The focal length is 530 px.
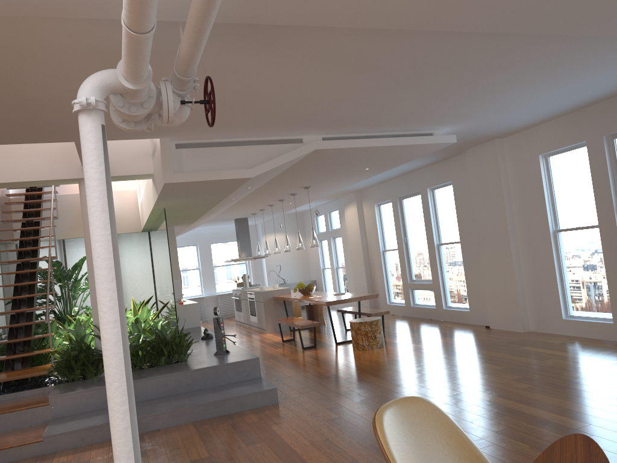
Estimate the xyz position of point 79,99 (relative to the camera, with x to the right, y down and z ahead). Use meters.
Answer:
(-0.95, -0.55, 2.20)

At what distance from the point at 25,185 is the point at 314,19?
458 centimetres

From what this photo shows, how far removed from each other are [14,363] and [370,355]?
434cm

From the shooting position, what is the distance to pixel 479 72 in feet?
14.3

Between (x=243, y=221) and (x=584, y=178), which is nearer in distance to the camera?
(x=584, y=178)

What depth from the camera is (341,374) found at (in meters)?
6.19

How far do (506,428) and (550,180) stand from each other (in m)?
4.10

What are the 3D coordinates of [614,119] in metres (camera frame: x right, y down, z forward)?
(3.35, -1.23, 5.86)

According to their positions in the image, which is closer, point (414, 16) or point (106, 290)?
point (106, 290)

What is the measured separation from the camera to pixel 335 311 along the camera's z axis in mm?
13104

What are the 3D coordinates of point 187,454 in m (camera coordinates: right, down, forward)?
(-0.93, 1.71, 4.09)

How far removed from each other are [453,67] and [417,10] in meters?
1.39

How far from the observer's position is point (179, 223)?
9.46 meters

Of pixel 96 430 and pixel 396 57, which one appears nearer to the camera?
pixel 396 57

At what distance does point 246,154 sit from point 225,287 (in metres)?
10.2

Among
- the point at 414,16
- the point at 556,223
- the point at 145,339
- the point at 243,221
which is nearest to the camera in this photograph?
the point at 414,16

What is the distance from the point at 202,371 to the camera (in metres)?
5.62

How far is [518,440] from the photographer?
3559mm

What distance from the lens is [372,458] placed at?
11.7 feet

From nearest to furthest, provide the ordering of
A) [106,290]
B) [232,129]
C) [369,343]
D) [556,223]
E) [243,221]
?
[106,290] < [232,129] < [556,223] < [369,343] < [243,221]

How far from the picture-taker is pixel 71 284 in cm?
928

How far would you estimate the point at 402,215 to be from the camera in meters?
10.4

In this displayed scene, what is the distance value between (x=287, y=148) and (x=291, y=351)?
3.63 m
